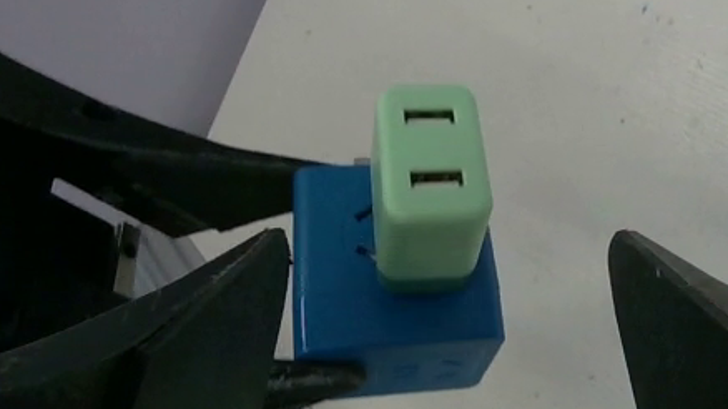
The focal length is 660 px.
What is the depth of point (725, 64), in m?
0.33
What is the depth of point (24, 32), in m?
0.52
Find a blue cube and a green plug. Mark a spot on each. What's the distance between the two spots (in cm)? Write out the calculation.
Blue cube: pixel (416, 341), depth ≈ 17.3 cm
Green plug: pixel (431, 190), depth ≈ 14.6 cm
Gap across the image ≈ 4.1 cm
Depth gap = 17.3 - 14.6 = 2.7 cm
Straight-line distance = √(gap across the image² + depth gap²) = √(4.1² + 2.7²) = 4.9 cm
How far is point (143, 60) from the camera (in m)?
0.59
